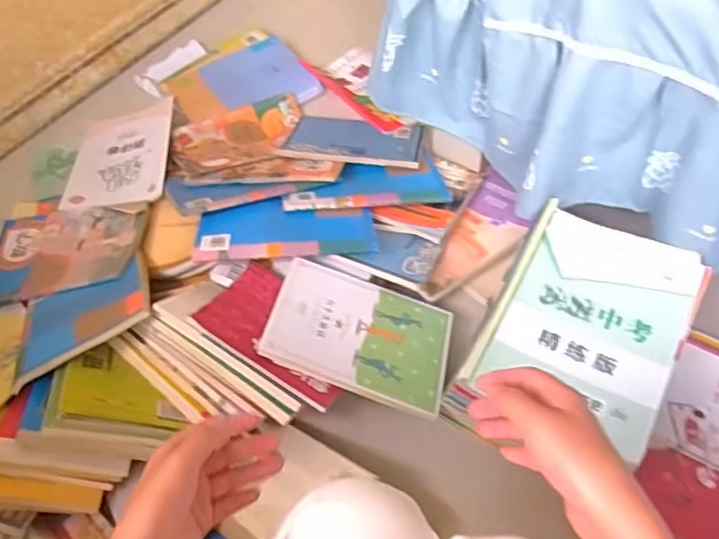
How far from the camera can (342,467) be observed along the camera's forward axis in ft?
2.493

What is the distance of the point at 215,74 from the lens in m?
1.259

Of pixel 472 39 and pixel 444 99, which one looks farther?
pixel 444 99

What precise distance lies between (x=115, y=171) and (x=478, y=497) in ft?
2.669

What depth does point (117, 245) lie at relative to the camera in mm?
997

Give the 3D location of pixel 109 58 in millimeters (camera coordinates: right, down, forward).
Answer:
(-524, -442, 1304)

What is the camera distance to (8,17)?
1.116 meters

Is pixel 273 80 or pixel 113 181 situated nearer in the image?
pixel 113 181

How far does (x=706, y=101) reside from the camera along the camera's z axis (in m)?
0.689

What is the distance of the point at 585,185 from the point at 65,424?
2.381 ft

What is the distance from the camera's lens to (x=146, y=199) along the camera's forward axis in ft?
3.456

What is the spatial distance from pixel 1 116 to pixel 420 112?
2.620 feet

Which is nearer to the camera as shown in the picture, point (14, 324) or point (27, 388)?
point (27, 388)

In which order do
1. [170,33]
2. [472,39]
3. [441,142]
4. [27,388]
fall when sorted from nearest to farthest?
1. [27,388]
2. [472,39]
3. [441,142]
4. [170,33]

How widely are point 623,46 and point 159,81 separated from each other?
0.937 metres

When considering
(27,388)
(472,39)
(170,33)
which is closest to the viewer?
(27,388)

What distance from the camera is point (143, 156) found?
1129mm

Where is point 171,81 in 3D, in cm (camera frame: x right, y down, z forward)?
(-38.1, -38.2, 126.6)

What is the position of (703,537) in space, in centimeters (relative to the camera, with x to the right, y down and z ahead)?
(38.5, 30.0, 72.3)

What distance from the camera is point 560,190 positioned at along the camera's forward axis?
869 mm

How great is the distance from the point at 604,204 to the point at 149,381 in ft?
2.181

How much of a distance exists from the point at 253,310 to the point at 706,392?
1.948ft

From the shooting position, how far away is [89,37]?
4.112 feet
